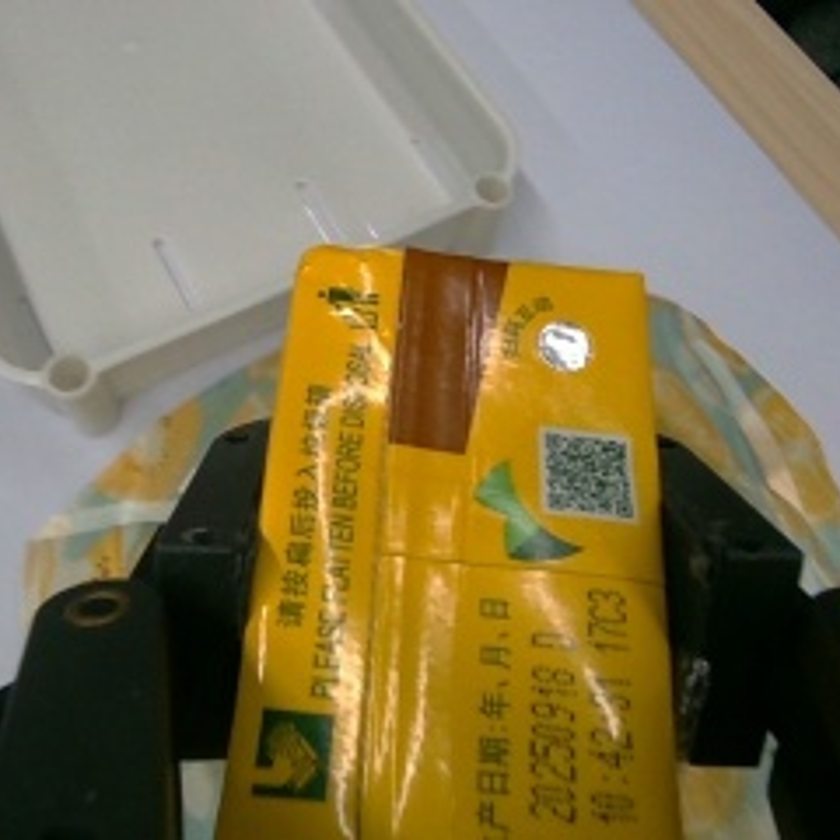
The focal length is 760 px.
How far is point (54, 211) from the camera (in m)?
0.304
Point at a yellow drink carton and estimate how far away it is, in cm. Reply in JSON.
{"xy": [453, 712], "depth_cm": 7.1}
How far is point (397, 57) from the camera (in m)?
0.330
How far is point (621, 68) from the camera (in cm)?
35.8
